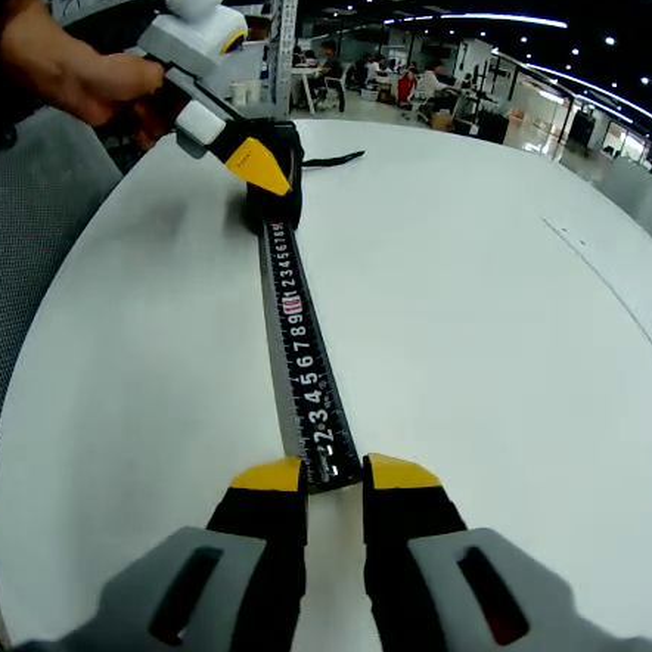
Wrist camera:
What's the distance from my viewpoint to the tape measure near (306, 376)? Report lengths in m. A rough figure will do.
0.14
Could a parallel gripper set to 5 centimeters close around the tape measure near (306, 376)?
yes
